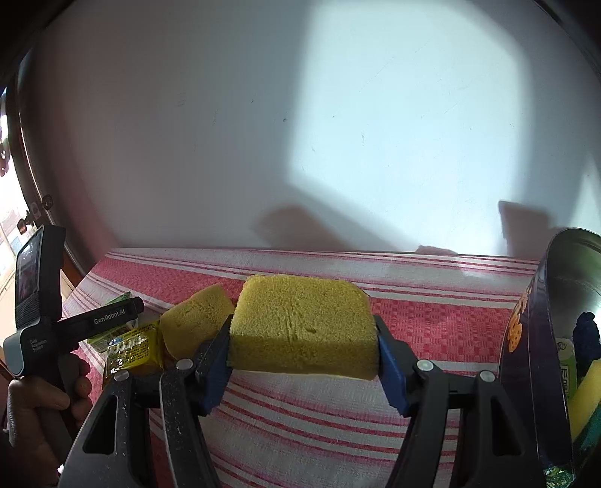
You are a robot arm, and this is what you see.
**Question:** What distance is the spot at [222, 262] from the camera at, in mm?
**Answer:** Approx. 297 mm.

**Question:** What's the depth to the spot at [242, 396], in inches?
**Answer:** Approx. 6 in.

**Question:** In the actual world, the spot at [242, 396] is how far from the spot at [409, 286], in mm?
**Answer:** Approx. 177 mm.

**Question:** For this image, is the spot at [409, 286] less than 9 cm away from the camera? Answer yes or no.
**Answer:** No.

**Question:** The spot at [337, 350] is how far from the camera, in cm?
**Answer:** Approx. 9 cm.

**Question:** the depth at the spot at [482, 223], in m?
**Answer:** Approx. 0.24 m.

